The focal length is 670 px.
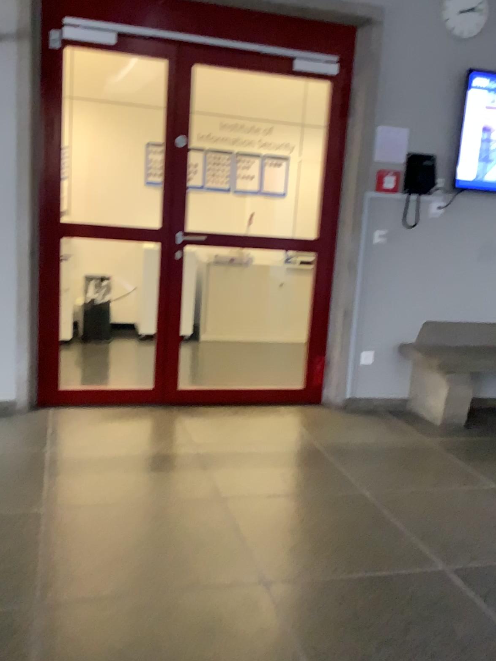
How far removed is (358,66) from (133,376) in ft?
7.78

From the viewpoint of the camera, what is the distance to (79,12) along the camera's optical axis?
3694mm

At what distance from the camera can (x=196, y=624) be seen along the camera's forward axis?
6.55 ft

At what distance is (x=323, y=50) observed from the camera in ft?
13.3

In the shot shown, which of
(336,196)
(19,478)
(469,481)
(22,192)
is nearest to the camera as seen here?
(19,478)

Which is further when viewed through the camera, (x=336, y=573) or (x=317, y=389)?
(x=317, y=389)

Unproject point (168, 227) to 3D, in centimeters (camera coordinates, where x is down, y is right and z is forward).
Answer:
(-62, -48, 405)

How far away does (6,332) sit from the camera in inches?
151

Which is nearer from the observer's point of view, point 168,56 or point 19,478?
point 19,478

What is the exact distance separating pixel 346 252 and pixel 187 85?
1.40m

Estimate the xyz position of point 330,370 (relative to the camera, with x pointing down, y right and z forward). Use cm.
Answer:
(26, 54, 441)

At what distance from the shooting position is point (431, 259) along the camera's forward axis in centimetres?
444

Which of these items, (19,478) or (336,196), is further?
(336,196)

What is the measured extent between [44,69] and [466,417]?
321 cm

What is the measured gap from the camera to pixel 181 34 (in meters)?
3.84

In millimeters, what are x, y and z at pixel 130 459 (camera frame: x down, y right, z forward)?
(625, -570, 3266)

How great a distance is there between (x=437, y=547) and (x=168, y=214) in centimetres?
245

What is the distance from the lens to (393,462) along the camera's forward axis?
3.46 m

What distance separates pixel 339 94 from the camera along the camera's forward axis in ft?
13.6

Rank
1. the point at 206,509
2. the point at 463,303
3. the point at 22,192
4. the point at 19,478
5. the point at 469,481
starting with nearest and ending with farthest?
the point at 206,509
the point at 19,478
the point at 469,481
the point at 22,192
the point at 463,303

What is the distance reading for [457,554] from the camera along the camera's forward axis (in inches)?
99.3

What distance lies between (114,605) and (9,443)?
5.02 feet

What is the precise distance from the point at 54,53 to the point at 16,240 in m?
1.04
